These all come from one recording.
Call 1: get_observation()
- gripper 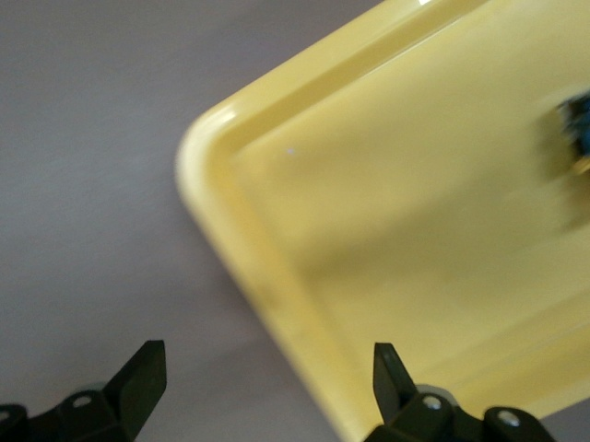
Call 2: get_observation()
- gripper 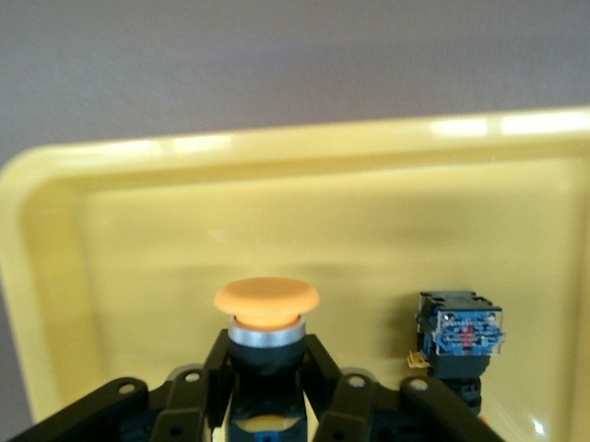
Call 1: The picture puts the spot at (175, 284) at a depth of 24 centimetres.
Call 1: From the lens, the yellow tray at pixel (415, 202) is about 23 centimetres away.
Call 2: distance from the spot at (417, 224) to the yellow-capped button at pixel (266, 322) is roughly 11 centimetres
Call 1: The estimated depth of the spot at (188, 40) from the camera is 21 centimetres.
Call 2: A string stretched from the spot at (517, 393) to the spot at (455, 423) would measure 17 centimetres.
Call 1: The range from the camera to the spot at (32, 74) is 21 centimetres.
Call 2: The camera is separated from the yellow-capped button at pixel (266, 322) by 13 centimetres.
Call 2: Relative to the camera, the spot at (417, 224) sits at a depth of 20 centimetres.
